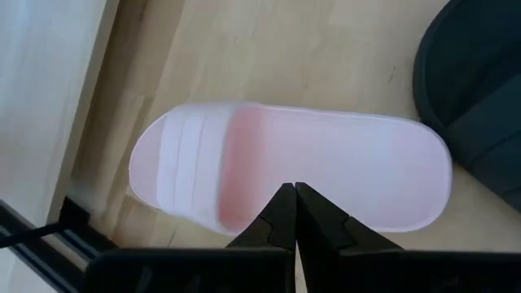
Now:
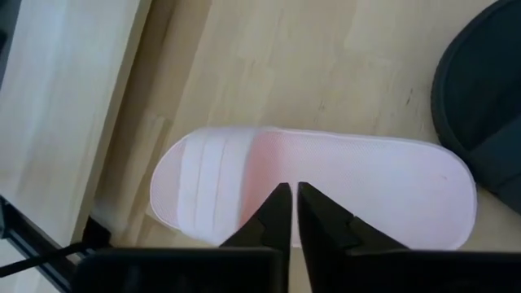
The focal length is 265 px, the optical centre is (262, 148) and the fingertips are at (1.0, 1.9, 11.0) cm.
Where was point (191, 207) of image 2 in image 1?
[170, 185]
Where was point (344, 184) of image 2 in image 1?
[325, 161]
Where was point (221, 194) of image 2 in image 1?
[201, 172]
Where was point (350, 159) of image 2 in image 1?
[331, 136]
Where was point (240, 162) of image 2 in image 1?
[220, 139]
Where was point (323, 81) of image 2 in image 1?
[307, 58]
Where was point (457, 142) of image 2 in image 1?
[435, 118]
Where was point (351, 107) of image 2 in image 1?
[334, 84]
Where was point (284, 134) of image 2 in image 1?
[266, 111]
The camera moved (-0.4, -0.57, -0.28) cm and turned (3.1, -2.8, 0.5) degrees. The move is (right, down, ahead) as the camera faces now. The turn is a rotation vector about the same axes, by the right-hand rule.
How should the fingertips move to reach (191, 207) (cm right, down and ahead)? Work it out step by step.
Same point in image 1: (170, 185)
Lens distortion: small
Corrected for the turn = (170, 185) rotated by (-3.1, 2.8, -0.5) degrees = (184, 200)
Disparity in x = 184 - 191 = -7 px, too small to triangulate
Depth ≈ 19.2 cm
Right of the camera = (x - centre x) · depth / focal length = (191 - 262) · 19.2 / 265 = -5.1 cm
Down from the camera = (y - centre y) · depth / focal length = (207 - 148) · 19.2 / 265 = 4.3 cm
Offset = (right, down, depth) - fingertips = (-5.1, 4.3, 19.2) - (1.0, 1.9, 11.0) = (-6.1, 2.4, 8.2) cm
Would closing now pinch that exact spot? no
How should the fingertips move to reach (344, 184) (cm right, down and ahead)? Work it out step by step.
Same point in image 1: (325, 161)
Lens distortion: small
Corrected for the turn = (325, 161) rotated by (-3.1, 2.8, -0.5) degrees = (339, 175)
Disparity in y = 175 - 184 = -9 px, too small to triangulate
Depth ≈ 17.7 cm
Right of the camera = (x - centre x) · depth / focal length = (344 - 262) · 17.7 / 265 = 5.5 cm
Down from the camera = (y - centre y) · depth / focal length = (184 - 148) · 17.7 / 265 = 2.4 cm
Offset = (right, down, depth) - fingertips = (5.5, 2.4, 17.7) - (1.0, 1.9, 11.0) = (4.5, 0.5, 6.7) cm
Would closing now pinch that exact spot? no
